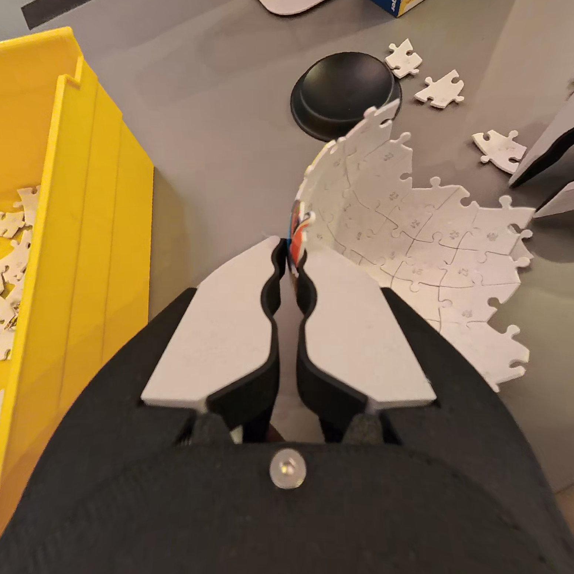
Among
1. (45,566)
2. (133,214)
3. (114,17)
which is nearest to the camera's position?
(45,566)

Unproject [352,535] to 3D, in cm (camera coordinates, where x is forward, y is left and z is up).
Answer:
(4.5, -0.9, -3.5)

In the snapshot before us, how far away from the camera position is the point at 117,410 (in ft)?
0.210

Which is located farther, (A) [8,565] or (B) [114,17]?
(B) [114,17]

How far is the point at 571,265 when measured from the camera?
182 mm

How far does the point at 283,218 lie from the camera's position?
0.715 feet

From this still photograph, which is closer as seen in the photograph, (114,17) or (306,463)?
(306,463)

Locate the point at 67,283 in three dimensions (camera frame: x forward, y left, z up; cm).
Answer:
(13.5, 9.9, 0.2)

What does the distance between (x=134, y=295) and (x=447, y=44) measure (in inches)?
12.53

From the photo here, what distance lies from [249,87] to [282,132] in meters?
0.062

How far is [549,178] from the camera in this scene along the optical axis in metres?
0.196

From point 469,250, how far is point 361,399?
142 millimetres

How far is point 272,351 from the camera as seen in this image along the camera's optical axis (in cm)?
7.5

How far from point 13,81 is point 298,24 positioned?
23.5 centimetres

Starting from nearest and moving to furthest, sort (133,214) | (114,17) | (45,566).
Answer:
(45,566) < (133,214) < (114,17)

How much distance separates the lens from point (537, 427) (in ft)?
0.547

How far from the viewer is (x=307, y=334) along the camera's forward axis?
7.9cm

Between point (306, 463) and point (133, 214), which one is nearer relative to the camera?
point (306, 463)

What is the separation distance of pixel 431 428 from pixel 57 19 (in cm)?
50.7

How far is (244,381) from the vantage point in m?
0.068

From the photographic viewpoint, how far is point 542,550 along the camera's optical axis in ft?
0.153

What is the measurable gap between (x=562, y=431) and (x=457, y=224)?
0.123 metres

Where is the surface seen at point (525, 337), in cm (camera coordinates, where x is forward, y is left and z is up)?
(17.7, -14.1, -2.9)
